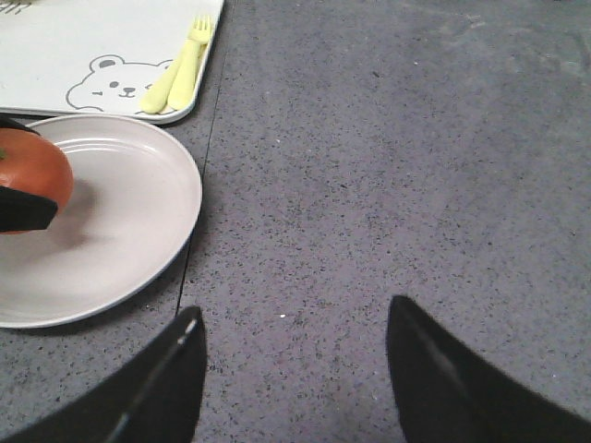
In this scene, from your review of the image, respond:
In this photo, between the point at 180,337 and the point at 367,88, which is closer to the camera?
the point at 180,337

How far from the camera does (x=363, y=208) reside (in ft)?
1.254

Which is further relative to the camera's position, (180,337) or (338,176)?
(338,176)

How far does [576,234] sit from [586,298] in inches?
2.38

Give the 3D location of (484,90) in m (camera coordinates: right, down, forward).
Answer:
(0.206, -0.129, 0.493)

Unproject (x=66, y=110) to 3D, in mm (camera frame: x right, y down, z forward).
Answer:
(-210, -93, 424)

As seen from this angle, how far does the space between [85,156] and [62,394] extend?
0.665ft

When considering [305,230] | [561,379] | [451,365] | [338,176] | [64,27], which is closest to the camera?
[451,365]

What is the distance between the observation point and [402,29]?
1.853 feet

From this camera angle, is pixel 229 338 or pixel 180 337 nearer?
pixel 180 337

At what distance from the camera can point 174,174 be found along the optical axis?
38.3 centimetres

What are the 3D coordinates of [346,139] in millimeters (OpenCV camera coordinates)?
(52, -68, 436)

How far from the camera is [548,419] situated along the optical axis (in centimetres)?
6.4

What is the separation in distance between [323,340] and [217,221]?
12.9cm

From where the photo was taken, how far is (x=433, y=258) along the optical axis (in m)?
0.353

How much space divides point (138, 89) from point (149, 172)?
4.70 inches

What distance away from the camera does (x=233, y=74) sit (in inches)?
19.35

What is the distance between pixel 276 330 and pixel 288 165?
0.522ft

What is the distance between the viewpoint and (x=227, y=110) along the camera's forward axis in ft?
1.490

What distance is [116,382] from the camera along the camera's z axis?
0.079 metres

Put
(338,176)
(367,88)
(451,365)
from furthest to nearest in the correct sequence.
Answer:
(367,88) > (338,176) > (451,365)

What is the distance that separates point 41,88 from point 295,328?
1.162 ft

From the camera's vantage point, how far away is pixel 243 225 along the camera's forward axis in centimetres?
36.6
